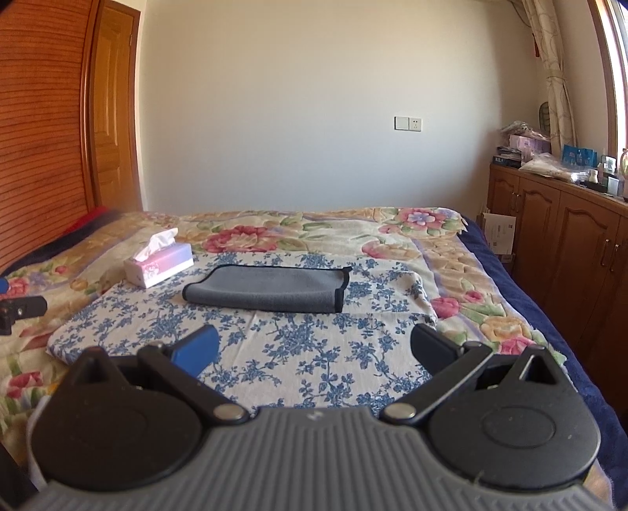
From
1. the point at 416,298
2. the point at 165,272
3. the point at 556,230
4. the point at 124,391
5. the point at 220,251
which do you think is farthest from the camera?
the point at 556,230

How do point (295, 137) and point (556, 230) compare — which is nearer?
point (556, 230)

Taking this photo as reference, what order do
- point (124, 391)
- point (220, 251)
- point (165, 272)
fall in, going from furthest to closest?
1. point (220, 251)
2. point (165, 272)
3. point (124, 391)

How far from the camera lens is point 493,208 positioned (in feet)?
4.757

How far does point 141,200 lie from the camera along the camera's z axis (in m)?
1.721

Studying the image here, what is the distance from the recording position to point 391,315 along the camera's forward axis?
41.2 cm

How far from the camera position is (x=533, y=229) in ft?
3.382

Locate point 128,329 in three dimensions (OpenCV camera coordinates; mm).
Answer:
(-288, 111, 370)

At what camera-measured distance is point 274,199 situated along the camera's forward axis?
5.552 ft

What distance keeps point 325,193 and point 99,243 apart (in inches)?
48.06

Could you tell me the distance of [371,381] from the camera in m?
0.297

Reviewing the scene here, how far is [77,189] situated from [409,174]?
1.612 metres

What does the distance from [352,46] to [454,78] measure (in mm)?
605

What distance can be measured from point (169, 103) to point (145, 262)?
1.536 m

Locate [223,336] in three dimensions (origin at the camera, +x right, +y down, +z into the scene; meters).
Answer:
(-0.127, 0.108, 0.374)

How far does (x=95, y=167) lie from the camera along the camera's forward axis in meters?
0.829

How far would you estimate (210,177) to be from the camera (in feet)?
5.503

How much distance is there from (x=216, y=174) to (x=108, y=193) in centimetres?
71.0

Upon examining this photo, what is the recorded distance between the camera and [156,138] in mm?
1602

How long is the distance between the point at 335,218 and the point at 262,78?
3.548 feet

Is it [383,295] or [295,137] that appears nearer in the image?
[383,295]

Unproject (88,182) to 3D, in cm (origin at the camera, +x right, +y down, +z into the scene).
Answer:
(-85.4, -28.2, 81.3)

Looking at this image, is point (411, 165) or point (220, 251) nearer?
point (220, 251)
